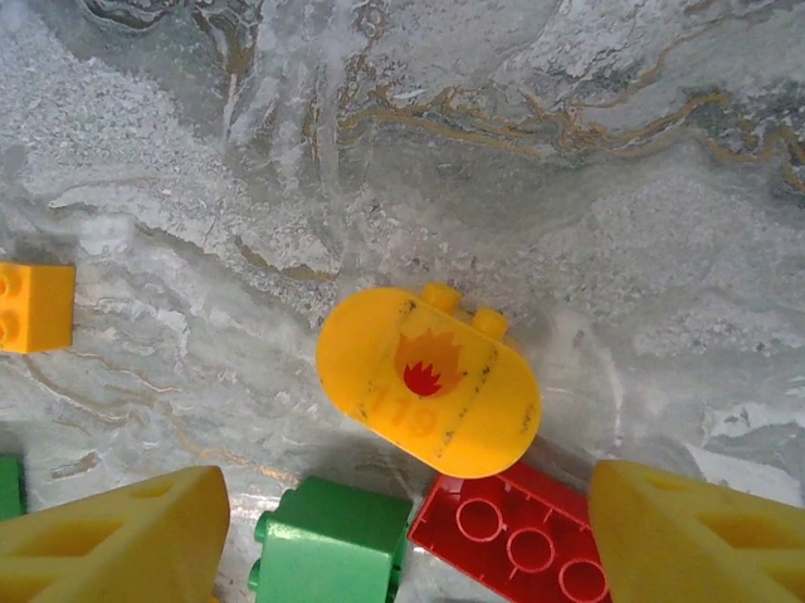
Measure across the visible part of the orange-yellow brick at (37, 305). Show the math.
Real span ≈ 3.1 cm
Edge pixels: (37, 265), (37, 351)
Apparent span = 351 - 265 = 86 px
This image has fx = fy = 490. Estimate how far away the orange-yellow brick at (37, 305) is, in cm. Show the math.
Depth = focal length · real span / apparent span = 490 · 3.1 / 86 = 17.7 cm
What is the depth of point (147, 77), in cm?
17.7
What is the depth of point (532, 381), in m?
0.13
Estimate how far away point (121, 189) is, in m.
0.18
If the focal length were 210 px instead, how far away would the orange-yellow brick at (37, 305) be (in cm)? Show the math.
Depth = focal length · real span / apparent span = 210 · 3.1 / 86 = 7.6 cm
